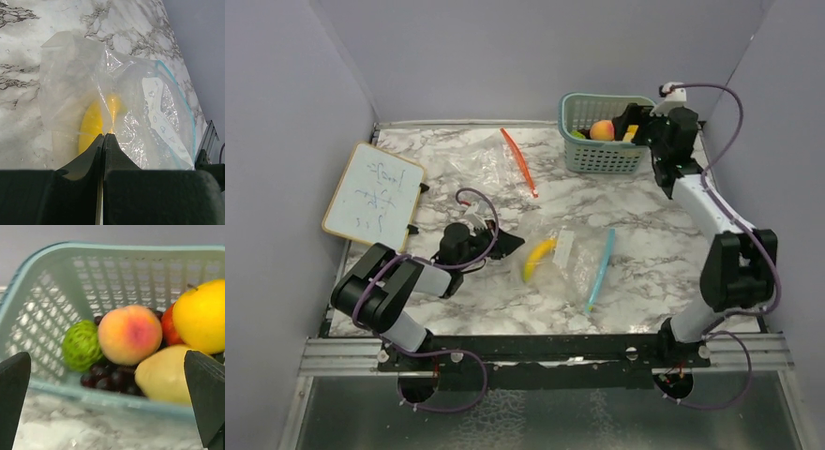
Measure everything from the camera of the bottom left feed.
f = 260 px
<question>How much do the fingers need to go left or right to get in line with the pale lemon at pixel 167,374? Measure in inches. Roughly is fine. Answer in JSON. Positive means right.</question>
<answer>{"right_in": 2}</answer>
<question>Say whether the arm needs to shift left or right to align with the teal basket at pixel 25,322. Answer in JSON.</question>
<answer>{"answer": "left"}</answer>
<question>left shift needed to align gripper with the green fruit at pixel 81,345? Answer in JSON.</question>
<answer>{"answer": true}</answer>
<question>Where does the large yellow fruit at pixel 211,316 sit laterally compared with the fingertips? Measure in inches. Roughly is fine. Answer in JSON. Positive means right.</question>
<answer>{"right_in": 4}</answer>
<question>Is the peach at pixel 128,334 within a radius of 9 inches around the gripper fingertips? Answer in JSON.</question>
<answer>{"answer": true}</answer>
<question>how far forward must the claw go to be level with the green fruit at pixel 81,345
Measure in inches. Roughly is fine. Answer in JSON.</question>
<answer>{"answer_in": 5}</answer>
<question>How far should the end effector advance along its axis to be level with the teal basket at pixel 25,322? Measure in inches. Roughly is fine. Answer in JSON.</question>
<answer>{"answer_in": 5}</answer>
